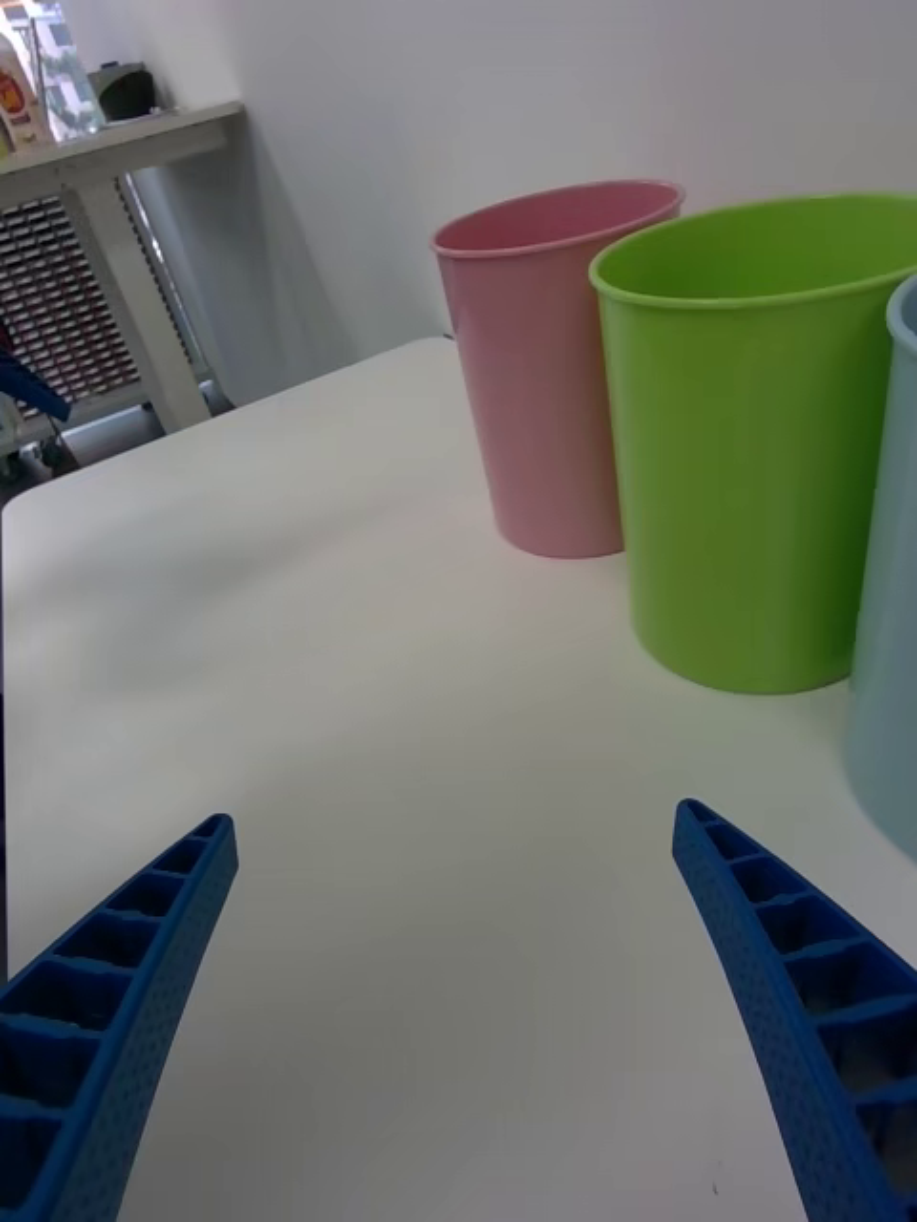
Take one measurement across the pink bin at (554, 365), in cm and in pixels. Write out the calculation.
Actual size ≈ 25.2 cm
Edge pixels: (503, 534), (562, 188)
Size in pixels = sqrt((562 - 503)^2 + (534 - 188)^2) = 351 px
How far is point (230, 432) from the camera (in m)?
0.907
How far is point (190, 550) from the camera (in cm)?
69.2
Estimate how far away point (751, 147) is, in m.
0.508
